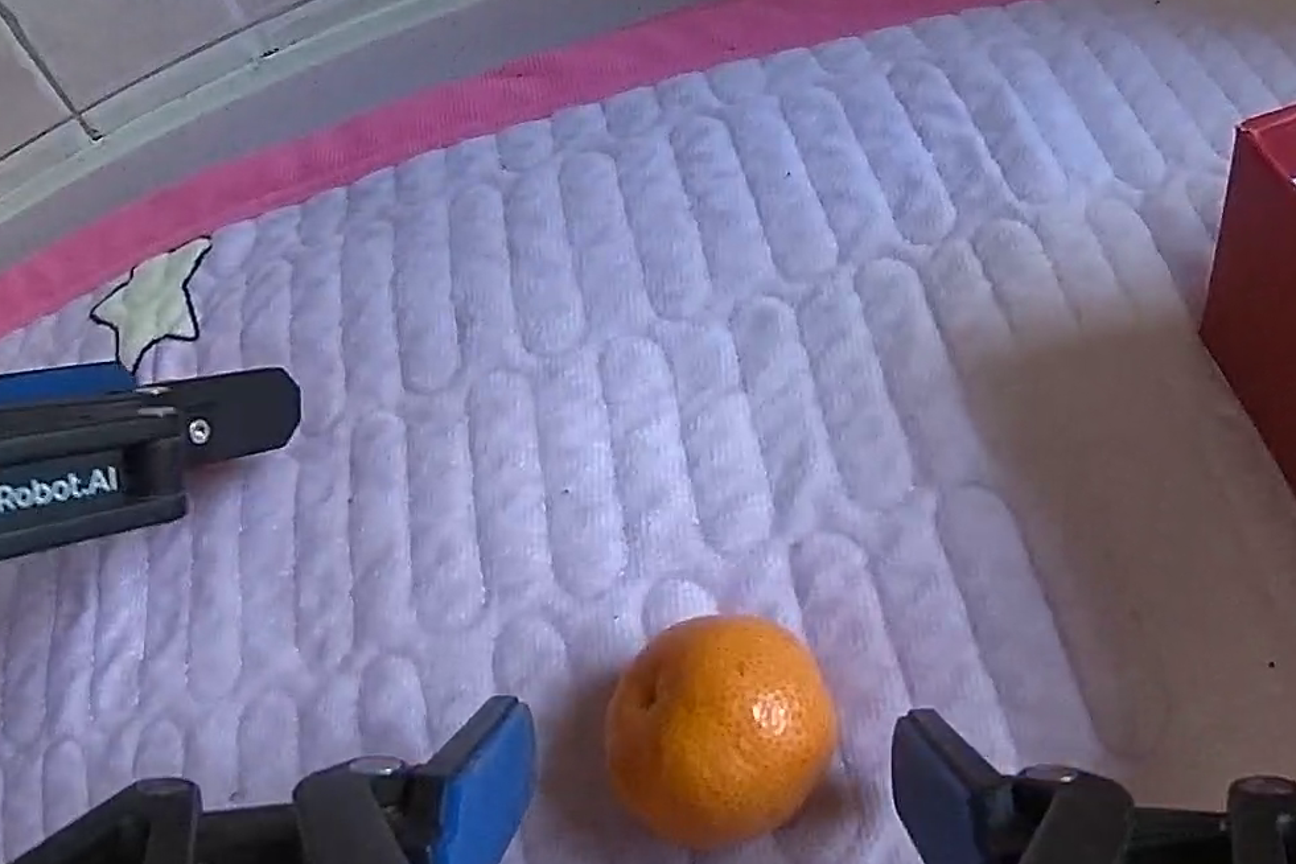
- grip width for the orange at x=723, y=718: 0.038m.
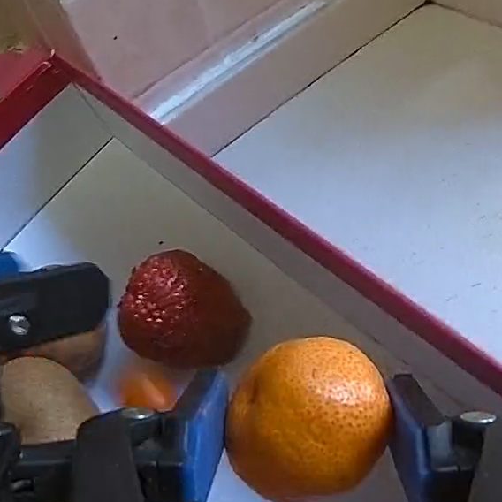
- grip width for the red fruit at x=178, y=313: 0.048m.
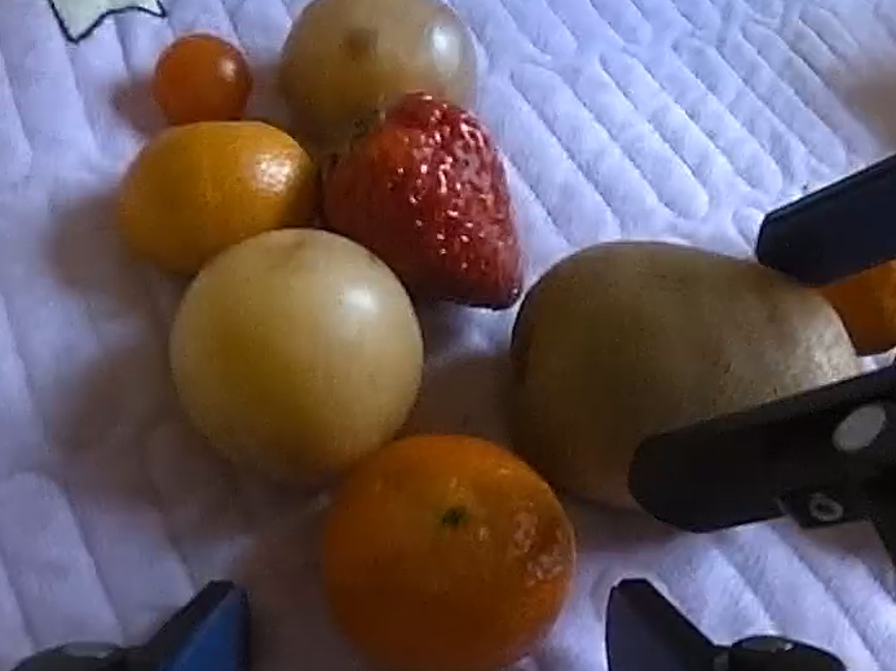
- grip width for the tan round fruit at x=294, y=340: 0.043m.
